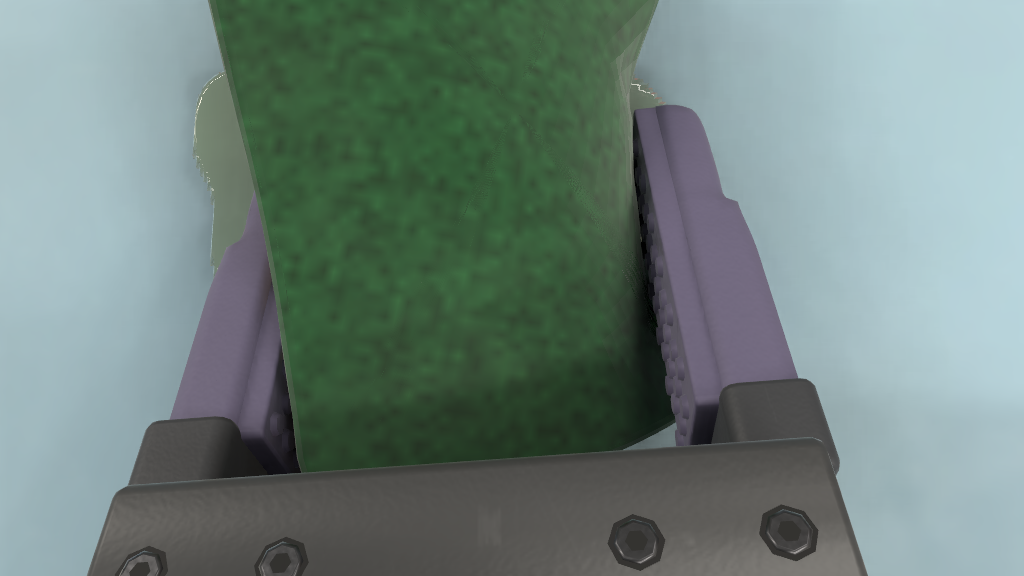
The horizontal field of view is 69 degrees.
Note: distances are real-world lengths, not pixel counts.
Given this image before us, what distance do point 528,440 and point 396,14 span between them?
0.055 meters

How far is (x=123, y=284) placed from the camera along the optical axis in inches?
5.60

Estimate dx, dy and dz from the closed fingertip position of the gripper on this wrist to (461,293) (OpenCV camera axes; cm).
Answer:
(-0.1, 2.2, -3.6)

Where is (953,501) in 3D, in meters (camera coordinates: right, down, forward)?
(0.077, 0.037, 0.130)

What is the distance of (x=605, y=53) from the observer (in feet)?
0.354

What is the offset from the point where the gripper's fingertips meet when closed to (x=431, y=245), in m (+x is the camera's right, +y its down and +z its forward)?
(-0.005, 0.016, -0.036)

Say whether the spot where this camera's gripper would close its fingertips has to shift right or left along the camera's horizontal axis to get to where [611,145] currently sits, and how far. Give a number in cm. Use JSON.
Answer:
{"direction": "right", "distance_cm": 1.9}

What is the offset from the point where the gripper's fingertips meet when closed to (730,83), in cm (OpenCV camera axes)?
(4.4, -1.5, 0.7)

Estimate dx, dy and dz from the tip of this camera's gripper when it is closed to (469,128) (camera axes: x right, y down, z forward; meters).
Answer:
(-0.001, 0.001, -0.034)

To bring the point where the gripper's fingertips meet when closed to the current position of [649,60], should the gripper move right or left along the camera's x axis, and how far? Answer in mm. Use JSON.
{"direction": "right", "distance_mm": 30}

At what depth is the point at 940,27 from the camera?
0.438 feet

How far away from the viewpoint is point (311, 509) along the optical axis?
0.230 feet

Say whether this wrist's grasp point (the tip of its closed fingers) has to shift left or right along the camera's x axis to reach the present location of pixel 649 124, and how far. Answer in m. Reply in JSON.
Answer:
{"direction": "right", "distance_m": 0.026}

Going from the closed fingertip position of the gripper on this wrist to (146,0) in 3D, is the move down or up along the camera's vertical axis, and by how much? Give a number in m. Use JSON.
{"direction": "up", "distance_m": 0.034}

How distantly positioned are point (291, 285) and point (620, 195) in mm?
48

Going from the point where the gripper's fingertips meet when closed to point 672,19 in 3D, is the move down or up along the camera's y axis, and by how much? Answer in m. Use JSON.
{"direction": "up", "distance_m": 0.027}

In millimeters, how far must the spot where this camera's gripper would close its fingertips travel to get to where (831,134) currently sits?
62

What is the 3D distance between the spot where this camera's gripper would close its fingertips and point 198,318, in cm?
6.2

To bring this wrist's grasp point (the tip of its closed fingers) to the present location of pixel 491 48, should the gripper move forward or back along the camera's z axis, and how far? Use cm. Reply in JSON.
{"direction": "back", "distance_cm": 3.1}

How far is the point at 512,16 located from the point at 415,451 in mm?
57
